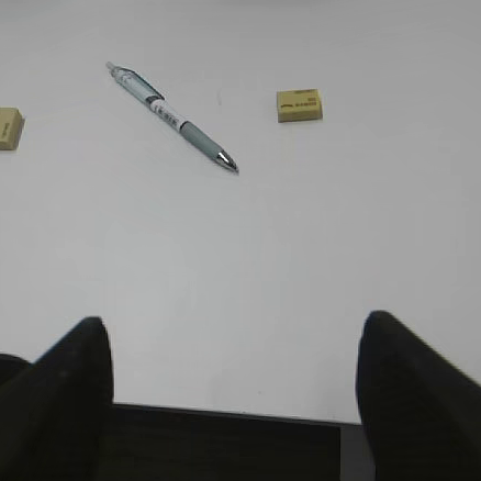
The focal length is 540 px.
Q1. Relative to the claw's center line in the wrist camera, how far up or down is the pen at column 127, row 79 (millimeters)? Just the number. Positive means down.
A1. -14

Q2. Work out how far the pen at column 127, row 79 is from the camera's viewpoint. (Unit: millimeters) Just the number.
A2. 428

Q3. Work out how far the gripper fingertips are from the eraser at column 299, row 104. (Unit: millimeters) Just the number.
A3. 315

